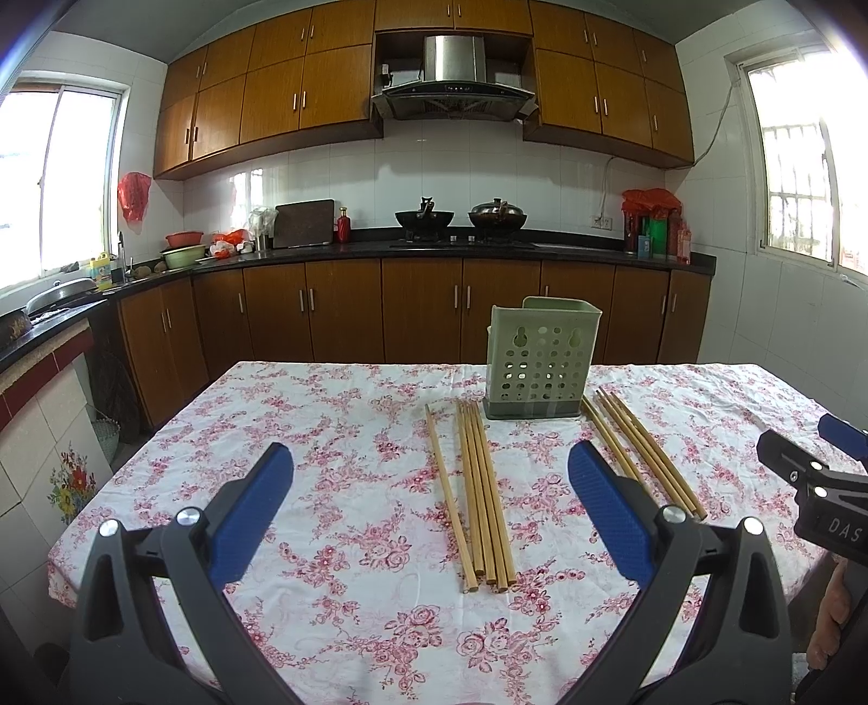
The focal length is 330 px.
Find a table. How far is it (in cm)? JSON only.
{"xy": [326, 624], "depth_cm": 15.9}
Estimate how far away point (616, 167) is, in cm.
178.7
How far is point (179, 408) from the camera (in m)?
1.447
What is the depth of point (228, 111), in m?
1.354
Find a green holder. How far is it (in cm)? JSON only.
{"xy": [543, 364], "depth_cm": 38.4}
